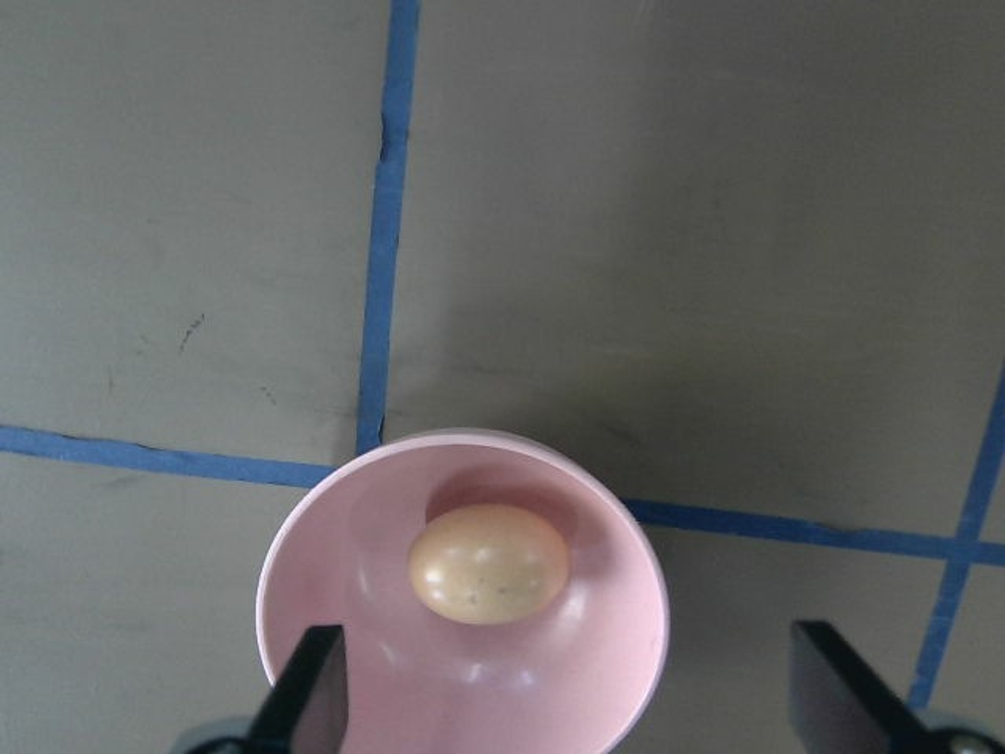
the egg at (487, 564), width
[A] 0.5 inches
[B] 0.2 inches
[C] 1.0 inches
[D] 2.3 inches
[D] 2.3 inches

